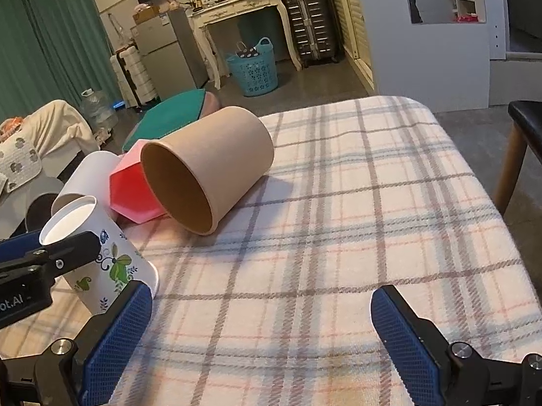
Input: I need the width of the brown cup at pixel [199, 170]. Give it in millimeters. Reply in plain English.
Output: For the brown cup at pixel [199, 170], the width is 73 mm.
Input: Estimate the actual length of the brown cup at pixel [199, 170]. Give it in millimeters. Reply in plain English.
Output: Measured end to end, the brown cup at pixel [199, 170] is approximately 115 mm.
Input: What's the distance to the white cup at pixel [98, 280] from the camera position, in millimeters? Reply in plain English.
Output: The white cup at pixel [98, 280] lies at roughly 176 mm from the camera.
